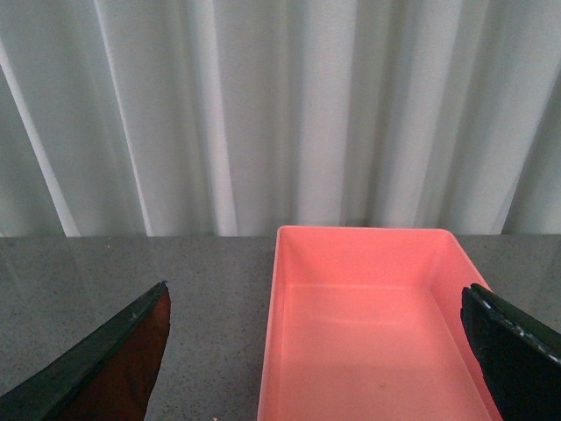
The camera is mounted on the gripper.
> Tell me the distance between the camera and the bin at pixel 364,258. Report lengths in millimetres.
~523 millimetres
> What's the distance to pixel 212,367 from the camera position in millimetres?
~421 millimetres
> What depth would a depth sensor at the camera report for pixel 363,316 in millimetres?
~490 millimetres
> Which lies at the greater depth: pixel 458,190 or pixel 521,381?
pixel 458,190
> Could you estimate how far pixel 20,261 is from the camera in millimetres?
~608 millimetres
